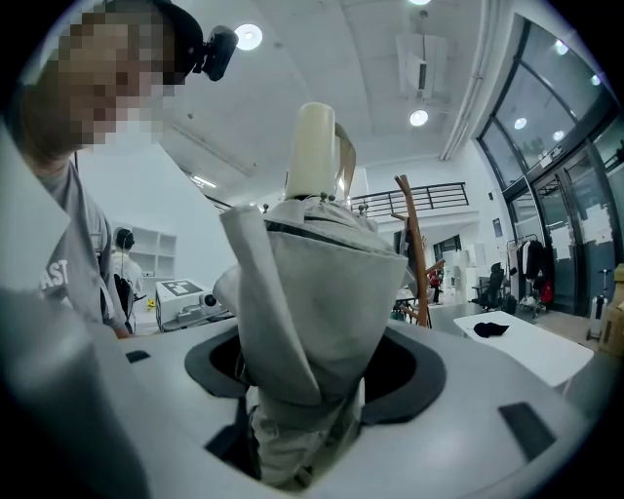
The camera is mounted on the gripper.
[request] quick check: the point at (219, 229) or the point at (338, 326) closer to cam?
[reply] The point at (338, 326).
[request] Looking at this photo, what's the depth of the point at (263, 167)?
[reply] 5.07 m.
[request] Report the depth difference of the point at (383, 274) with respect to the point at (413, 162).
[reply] -3.83 m.
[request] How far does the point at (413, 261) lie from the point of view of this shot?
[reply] 0.49 m.
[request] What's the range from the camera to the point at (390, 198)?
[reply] 4.06 m.
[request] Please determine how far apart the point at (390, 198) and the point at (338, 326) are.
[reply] 4.80 m.
